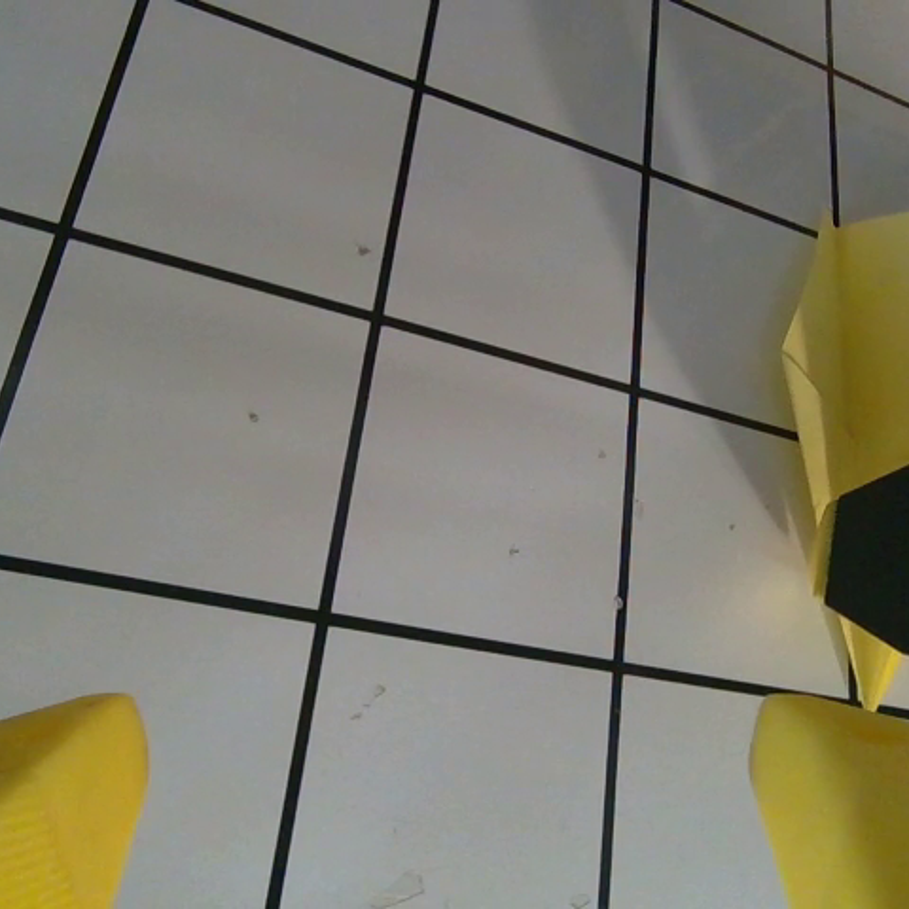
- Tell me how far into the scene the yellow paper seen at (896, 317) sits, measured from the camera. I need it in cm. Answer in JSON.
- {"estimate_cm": 30.5}
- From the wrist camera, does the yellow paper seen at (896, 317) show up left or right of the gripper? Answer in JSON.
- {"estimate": "right"}
